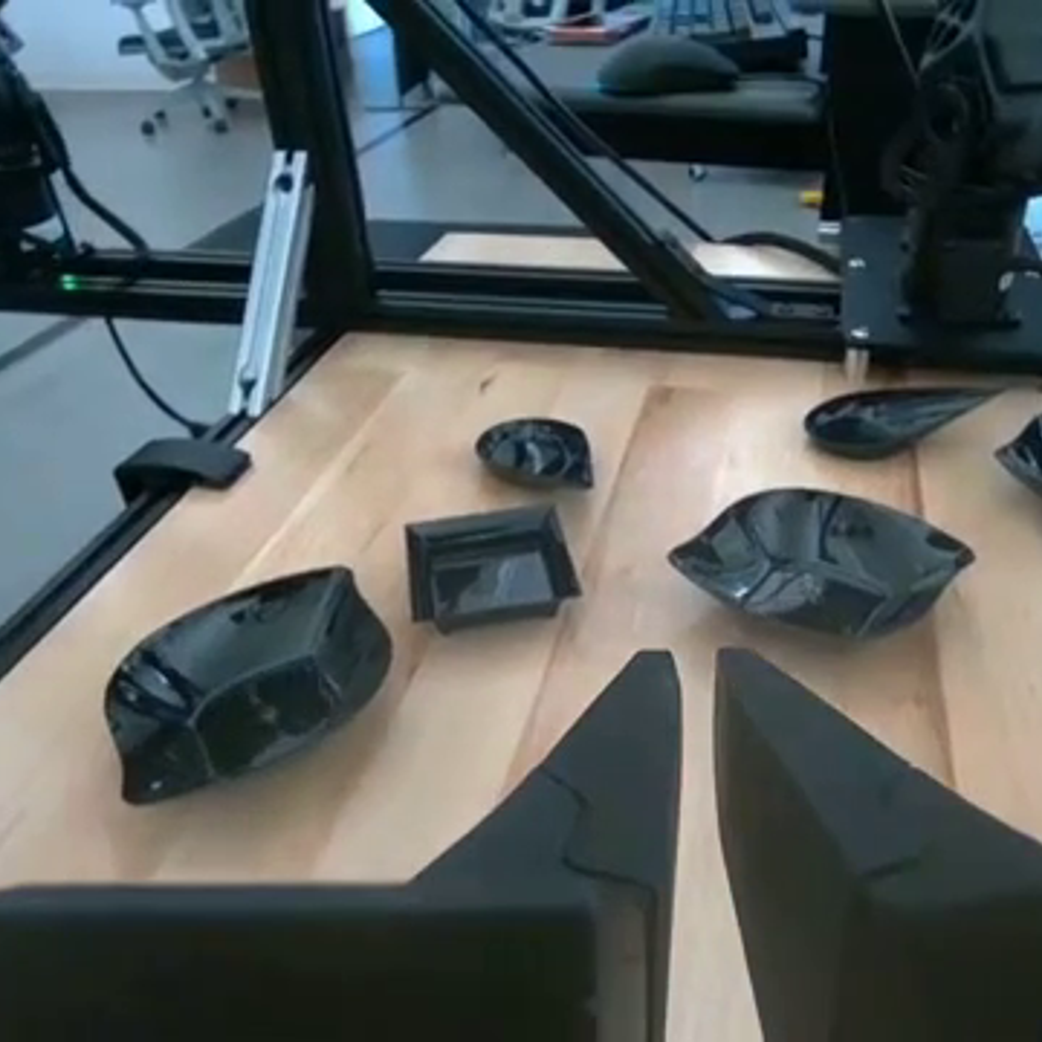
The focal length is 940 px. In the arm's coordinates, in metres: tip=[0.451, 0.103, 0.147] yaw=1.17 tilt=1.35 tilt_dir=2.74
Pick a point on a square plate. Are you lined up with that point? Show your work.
Square plate: pixel (487, 560)
Going straight down, the gripper lands: below the image
Offset right in the image ≈ -0.061 m
Offset up in the image ≈ 0.222 m
Image right, in the arm's axes = (cos(yaw), sin(yaw)) = (cos(1.17), sin(1.17)) = (0.390, 0.921)
Image up, in the arm's axes = (-sin(yaw), cos(yaw)) = (-0.921, 0.390)
Move = offset right × image right + offset up × image up = -0.061 × (0.390, 0.921) + 0.222 × (-0.921, 0.390) = (-0.228, 0.030) m
Target = tip + move = (0.451, 0.103) + (-0.228, 0.030) = (0.223, 0.133) m
Length of the move = √((-0.228)² + 0.030²) = 0.230 m
Lined up (within 0.02 m)? 0.230 ≥ 0.02, so no
